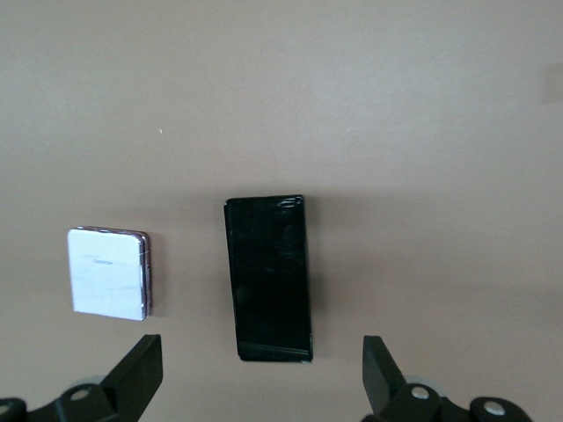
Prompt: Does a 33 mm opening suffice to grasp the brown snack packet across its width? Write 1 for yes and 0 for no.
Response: No brown snack packet in view, so I can't say.

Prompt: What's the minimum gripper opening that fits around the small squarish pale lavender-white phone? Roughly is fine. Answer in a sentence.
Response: That'd be about 79 mm.

